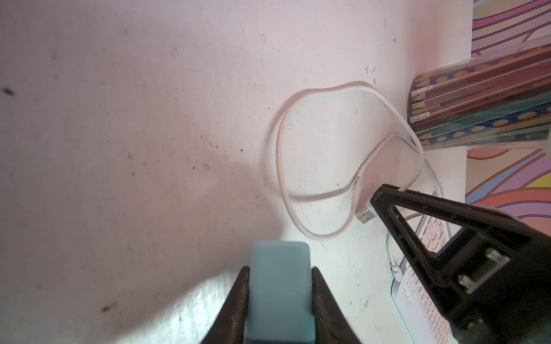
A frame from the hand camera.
Could you estimate how far the teal charger at 280,313 is from the fingertips of the gripper in meters? Use a full sentence.

From the end effector fingertips to the teal charger at 280,313 it is 0.02 m.

